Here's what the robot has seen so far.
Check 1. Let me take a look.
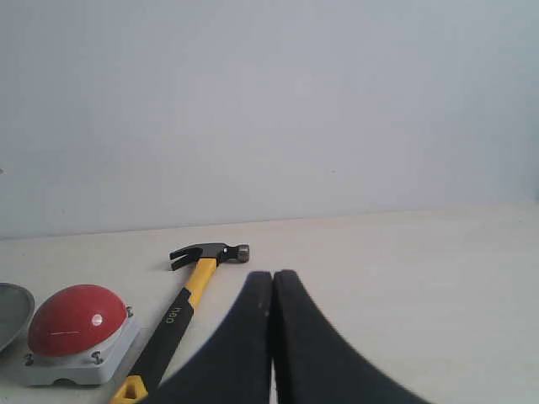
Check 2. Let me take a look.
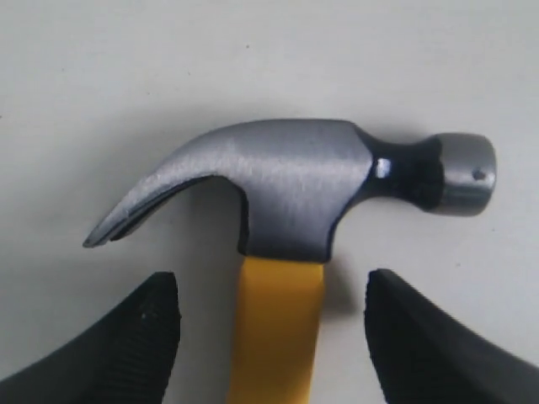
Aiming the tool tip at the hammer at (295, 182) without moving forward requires 0.005 m right and 0.039 m up.
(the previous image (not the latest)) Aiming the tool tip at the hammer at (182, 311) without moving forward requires 0.094 m left and 0.217 m down.
